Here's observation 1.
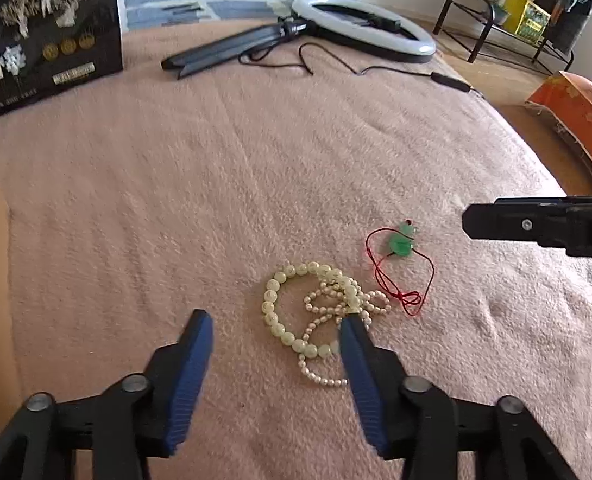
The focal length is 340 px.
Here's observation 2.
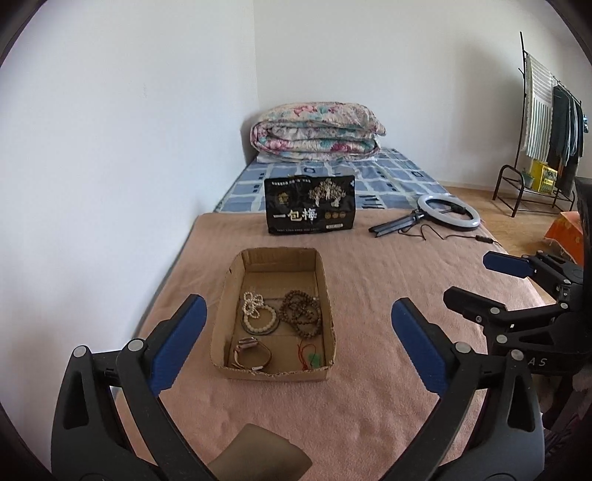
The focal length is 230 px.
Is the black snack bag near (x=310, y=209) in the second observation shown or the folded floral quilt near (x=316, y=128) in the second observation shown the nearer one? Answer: black snack bag
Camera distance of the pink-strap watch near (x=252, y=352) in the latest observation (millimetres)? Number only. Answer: 317
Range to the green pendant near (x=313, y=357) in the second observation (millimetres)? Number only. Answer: 312
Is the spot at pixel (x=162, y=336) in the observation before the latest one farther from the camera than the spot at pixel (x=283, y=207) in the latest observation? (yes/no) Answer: No.
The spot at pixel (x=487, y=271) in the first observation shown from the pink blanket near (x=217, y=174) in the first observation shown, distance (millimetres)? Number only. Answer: 226
